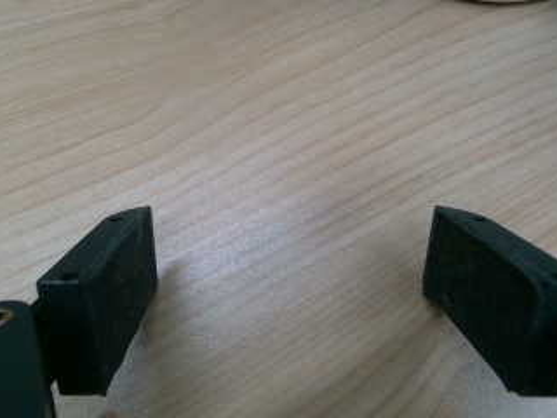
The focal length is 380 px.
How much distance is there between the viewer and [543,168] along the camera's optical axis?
0.127 meters

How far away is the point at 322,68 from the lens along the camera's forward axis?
14.8cm

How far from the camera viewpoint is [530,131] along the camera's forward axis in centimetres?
13.5

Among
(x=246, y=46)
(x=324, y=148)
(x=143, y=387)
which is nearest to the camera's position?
(x=143, y=387)

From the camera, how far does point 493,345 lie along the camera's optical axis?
73mm

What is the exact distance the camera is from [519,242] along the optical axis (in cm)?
7.4

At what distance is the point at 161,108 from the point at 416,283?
10.3 cm

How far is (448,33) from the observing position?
0.525ft

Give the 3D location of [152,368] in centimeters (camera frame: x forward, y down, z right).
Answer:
(9.3, 4.0, -3.2)

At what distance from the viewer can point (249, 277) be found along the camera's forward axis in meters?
0.106

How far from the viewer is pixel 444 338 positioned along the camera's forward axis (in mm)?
100

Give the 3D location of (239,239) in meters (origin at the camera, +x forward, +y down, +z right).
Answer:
(0.112, 0.009, -0.012)

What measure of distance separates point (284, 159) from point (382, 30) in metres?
0.079

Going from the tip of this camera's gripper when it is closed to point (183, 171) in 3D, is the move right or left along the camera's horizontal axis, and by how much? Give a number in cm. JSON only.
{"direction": "left", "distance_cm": 3.3}

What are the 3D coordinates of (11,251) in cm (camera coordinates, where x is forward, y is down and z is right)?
(10.7, 1.3, -8.0)

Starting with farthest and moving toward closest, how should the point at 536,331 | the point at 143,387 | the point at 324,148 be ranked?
the point at 324,148 > the point at 143,387 > the point at 536,331

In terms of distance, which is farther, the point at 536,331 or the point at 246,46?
the point at 246,46

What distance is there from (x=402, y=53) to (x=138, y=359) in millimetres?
144

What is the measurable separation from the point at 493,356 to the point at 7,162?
0.148 metres

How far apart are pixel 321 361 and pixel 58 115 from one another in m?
0.122

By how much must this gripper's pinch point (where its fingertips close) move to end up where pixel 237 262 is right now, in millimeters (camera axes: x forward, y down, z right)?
(-6, 8, -14)

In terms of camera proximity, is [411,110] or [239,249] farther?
[411,110]

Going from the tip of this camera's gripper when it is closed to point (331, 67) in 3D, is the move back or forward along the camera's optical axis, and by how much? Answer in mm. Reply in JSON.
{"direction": "forward", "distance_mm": 34}

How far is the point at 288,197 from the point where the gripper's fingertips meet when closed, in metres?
0.012

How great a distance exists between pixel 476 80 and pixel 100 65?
146mm

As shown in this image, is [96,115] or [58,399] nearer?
[58,399]

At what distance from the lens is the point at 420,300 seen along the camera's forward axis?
0.105m
